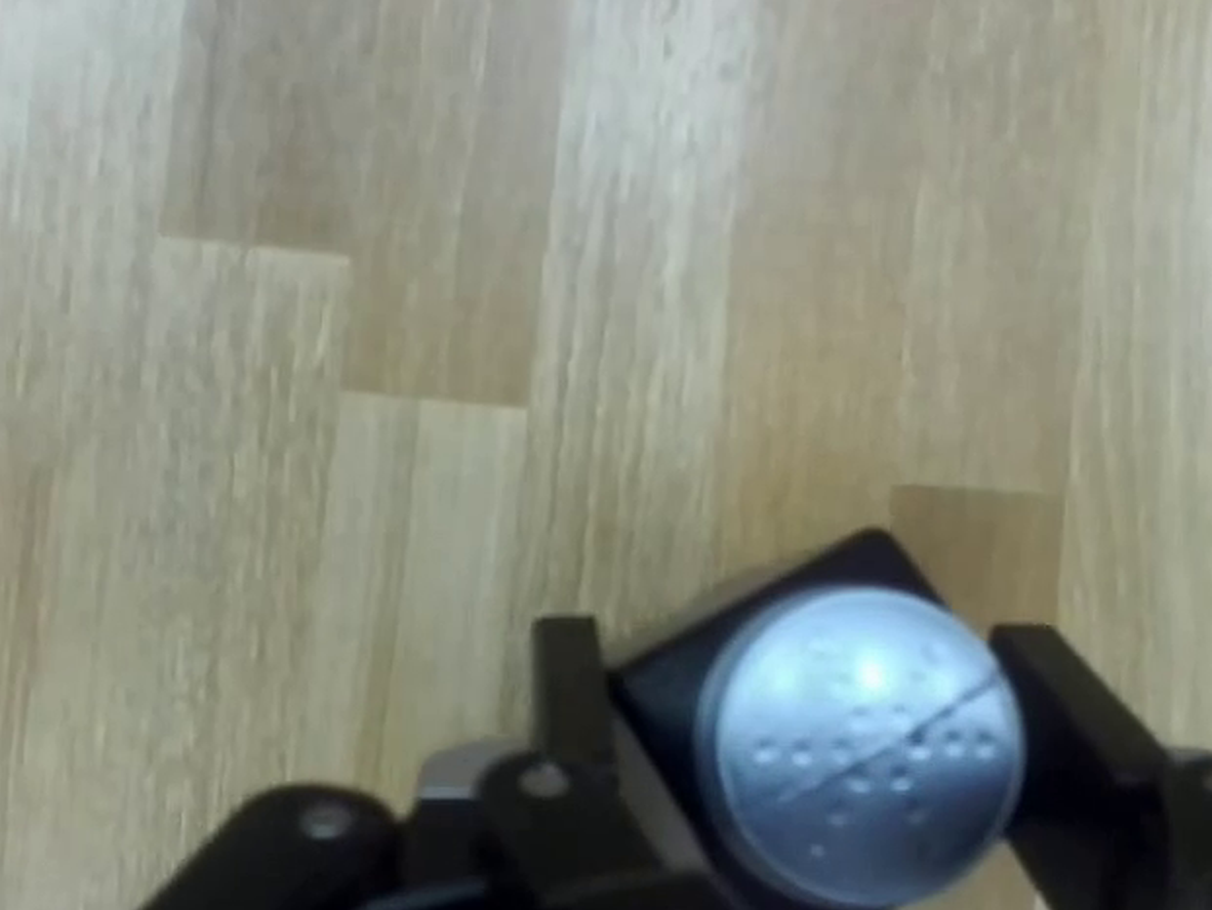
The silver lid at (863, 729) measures 32 mm across.
